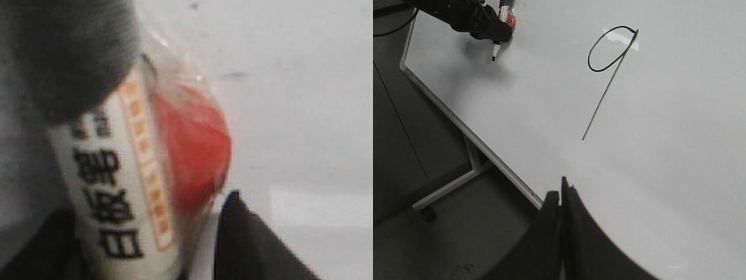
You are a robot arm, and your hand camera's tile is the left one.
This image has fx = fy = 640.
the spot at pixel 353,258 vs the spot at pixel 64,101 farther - the spot at pixel 353,258
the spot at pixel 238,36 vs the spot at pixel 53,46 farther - the spot at pixel 238,36
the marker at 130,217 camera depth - 10.4 centimetres
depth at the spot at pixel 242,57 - 11.7 centimetres
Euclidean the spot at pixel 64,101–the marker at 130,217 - 2.2 centimetres
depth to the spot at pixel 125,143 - 9.8 centimetres
